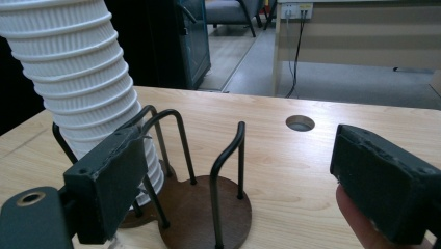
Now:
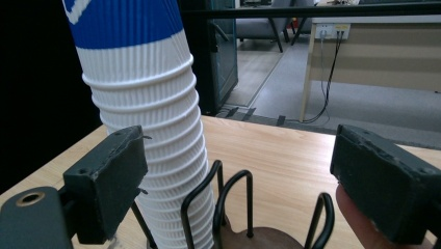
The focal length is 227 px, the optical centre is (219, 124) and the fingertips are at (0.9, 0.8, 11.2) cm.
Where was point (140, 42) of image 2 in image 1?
out of view
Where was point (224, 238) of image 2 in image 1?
[169, 187]
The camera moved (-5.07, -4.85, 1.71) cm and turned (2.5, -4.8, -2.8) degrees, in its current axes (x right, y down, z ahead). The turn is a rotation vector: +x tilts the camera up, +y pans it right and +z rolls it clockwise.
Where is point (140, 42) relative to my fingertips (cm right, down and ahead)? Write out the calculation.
Match in image 1: out of view, so can't triangulate
Depth ≈ 13.1 cm
Right of the camera = (x − centre x) × depth / focal length = (140 − 219) × 13.1 / 227 = -4.6 cm
Down from the camera = (y − centre y) × depth / focal length = (42 − 124) × 13.1 / 227 = -4.7 cm
From the fingertips = (right, down, depth) − fingertips = (-4.6, -4.7, 13.1) − (0.9, 0.8, 11.2) = (-5.5, -5.5, 1.9) cm
Between the fingers? no
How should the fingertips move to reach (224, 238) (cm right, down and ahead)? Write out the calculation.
Match in image 1: (169, 187)
Lens distortion: small
Corrected for the turn = (169, 187) rotated by (-2.5, 4.8, 2.8) degrees = (185, 195)
Disparity in y = 195 − 238 = -43 px
Pixels from centre = 195 − 124 = 71 px
Depth = (focal length × move down − pixels from centre × move ahead) / disparity = (227 × (-4.85) − 71 × 1.71) / (-43) = (-1100.95 − 121.41) / (-43) = -1222.36 / (-43) = 28.4 cm
Right of the camera = (x − centre x) × depth / focal length = (224 − 219) × 28.4 / 227 = 0.6 cm
Down from the camera = (y − centre y) × depth / focal length = (238 − 124) × 28.4 / 227 = 14.3 cm
From the fingertips = (right, down, depth) − fingertips = (0.6, 14.3, 28.4) − (0.9, 0.8, 11.2) = (-0.3, 13.5, 17.2) cm
Between the fingers? no
